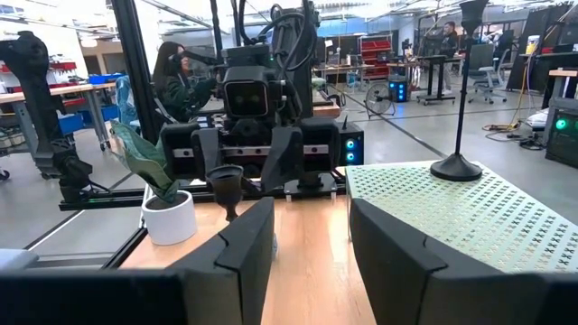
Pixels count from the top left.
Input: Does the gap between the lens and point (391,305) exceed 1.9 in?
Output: Yes.
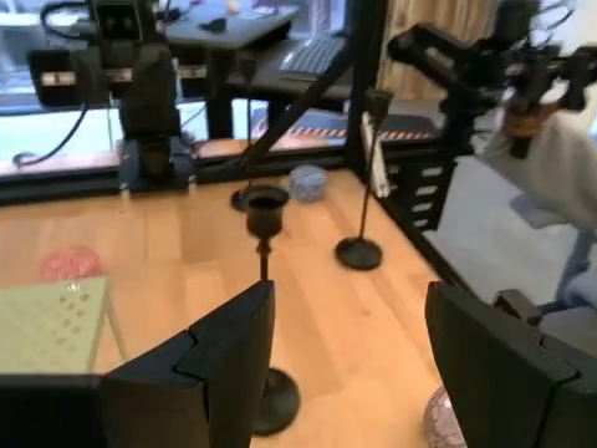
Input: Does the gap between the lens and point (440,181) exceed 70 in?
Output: No.
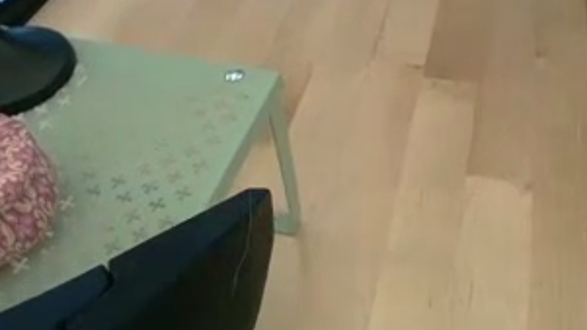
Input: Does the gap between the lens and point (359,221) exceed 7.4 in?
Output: Yes.
